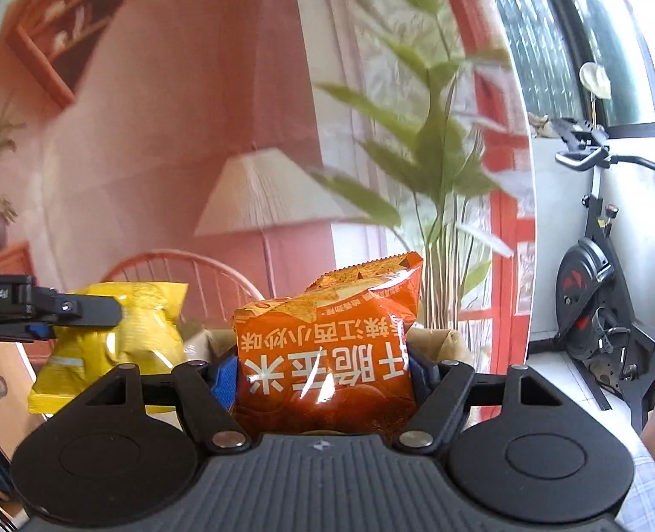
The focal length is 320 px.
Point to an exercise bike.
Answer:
(598, 293)

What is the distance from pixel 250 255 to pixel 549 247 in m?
1.428

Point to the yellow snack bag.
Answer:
[120,331]

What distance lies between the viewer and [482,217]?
497 millimetres

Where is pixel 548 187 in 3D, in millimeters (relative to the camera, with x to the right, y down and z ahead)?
(1042, -372, 1211)

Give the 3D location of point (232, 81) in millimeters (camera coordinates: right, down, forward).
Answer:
(-148, -291, 426)

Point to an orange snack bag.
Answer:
(329, 348)

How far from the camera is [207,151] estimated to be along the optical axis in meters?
0.454

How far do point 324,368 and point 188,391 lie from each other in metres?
0.048

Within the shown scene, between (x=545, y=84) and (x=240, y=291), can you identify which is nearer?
(x=240, y=291)

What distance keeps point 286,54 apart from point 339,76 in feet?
0.300

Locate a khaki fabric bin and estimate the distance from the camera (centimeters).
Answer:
(444, 342), 27.8 centimeters

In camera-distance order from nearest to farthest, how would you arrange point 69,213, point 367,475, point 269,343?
point 367,475 < point 269,343 < point 69,213

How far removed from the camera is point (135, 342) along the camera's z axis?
0.168m

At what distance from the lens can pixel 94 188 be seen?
455 mm

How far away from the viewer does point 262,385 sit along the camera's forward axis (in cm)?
10.6

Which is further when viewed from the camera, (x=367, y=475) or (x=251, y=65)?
(x=251, y=65)

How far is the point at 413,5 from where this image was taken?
1.308 ft

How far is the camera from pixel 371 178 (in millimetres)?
479

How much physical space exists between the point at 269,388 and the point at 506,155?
1.795 ft

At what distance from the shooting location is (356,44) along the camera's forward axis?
0.418m
